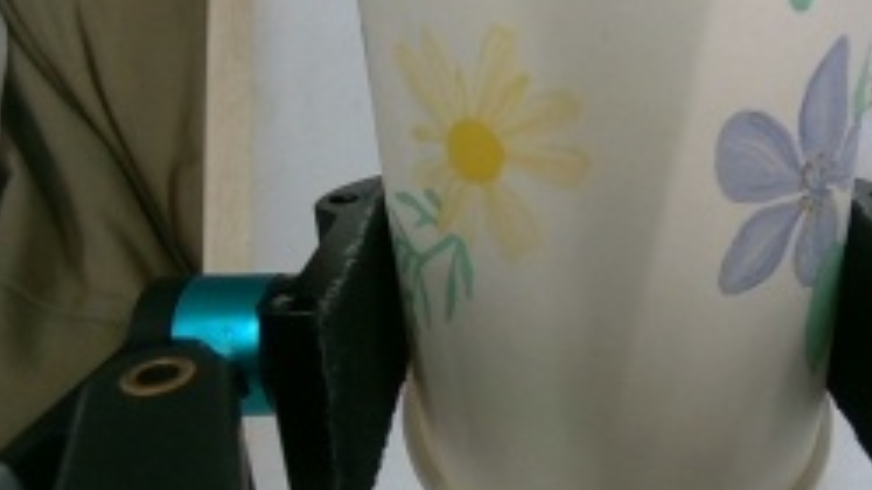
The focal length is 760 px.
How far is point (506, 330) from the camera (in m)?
0.085
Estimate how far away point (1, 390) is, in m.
0.259
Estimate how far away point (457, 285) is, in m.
0.086
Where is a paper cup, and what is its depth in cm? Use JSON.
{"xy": [611, 204], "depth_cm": 7.6}
